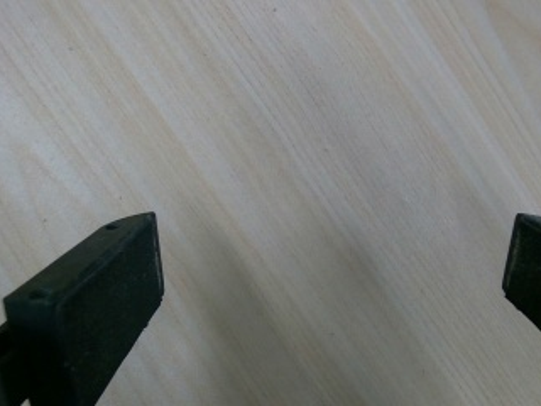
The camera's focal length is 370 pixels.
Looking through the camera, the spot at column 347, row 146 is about 0.131 meters away.
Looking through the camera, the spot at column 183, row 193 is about 0.126 meters away.
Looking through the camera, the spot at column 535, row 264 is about 0.078 meters away.
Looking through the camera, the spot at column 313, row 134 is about 0.131 meters away.
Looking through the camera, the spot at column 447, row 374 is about 0.129 meters away.
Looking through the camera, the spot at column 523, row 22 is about 0.141 meters away.
